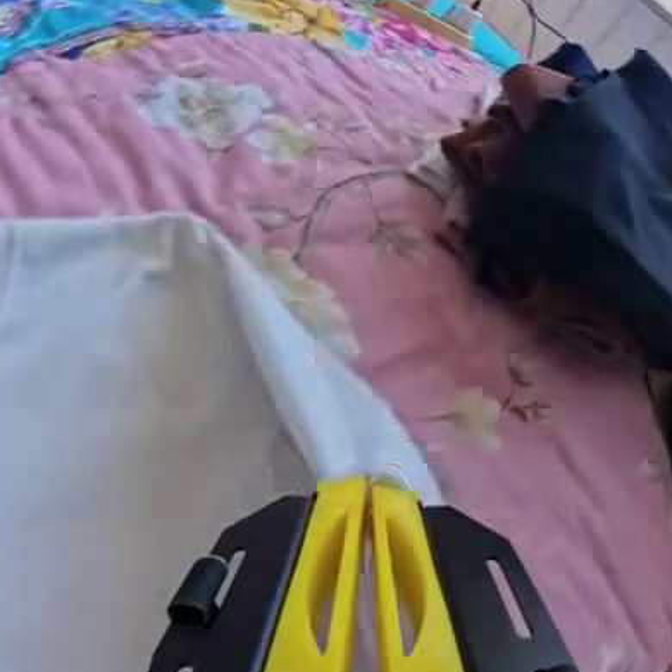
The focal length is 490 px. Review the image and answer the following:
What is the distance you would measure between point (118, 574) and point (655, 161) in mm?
613

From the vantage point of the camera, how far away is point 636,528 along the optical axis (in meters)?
0.408

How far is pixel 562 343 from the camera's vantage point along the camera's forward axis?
0.502 metres

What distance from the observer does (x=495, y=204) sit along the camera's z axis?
1.518ft

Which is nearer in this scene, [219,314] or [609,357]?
[219,314]

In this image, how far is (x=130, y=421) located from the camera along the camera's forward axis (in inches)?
11.79

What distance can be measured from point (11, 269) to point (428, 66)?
2.558 feet

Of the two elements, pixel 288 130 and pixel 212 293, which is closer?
pixel 212 293

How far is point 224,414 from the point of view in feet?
1.069

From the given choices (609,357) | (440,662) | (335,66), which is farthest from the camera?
(335,66)

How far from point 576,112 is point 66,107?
1.545 feet

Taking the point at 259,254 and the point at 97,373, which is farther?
the point at 259,254

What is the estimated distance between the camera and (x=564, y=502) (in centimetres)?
38.2

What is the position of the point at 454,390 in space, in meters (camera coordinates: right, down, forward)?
(0.100, 0.044, 0.405)

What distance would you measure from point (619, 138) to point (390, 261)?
0.847ft

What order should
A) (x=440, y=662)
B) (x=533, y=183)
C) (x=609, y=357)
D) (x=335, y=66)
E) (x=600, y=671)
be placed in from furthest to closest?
(x=335, y=66) > (x=609, y=357) > (x=533, y=183) > (x=600, y=671) > (x=440, y=662)

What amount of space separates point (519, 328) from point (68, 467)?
1.392 feet

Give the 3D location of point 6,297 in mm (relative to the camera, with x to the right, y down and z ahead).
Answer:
(-223, -40, 298)

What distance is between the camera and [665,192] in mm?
457

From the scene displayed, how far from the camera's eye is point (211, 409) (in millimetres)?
326

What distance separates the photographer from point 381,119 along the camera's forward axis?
60.5 cm

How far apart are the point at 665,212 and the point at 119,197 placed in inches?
20.49

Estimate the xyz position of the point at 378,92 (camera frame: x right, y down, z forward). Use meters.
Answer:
(0.052, -0.345, 0.660)
